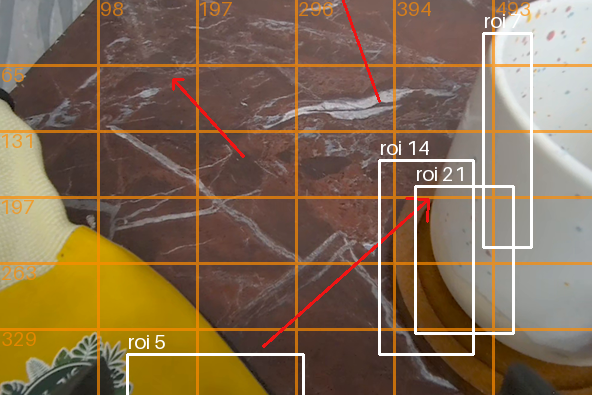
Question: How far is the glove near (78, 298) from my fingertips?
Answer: 9.8cm

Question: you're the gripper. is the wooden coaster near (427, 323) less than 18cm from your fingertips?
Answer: yes

